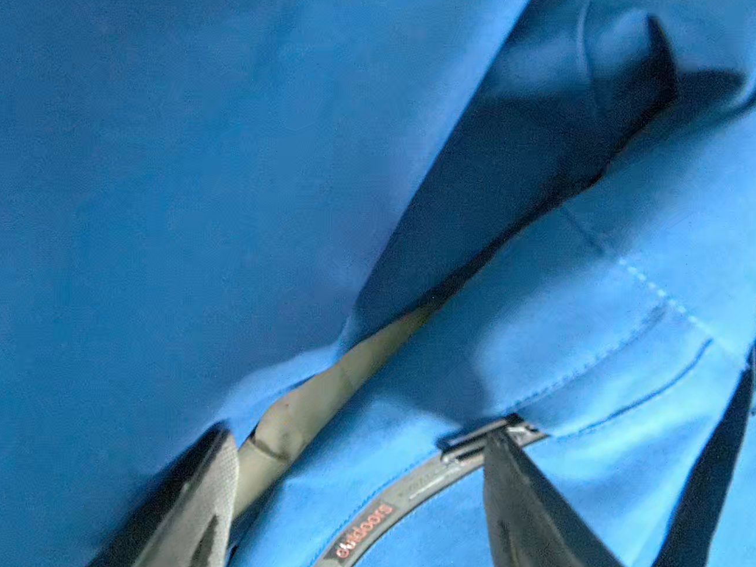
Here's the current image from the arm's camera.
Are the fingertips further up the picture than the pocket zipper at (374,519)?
Yes.
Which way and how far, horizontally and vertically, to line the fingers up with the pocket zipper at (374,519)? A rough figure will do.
0 inches to the right and 1 inch down to line up with the pocket zipper at (374,519).
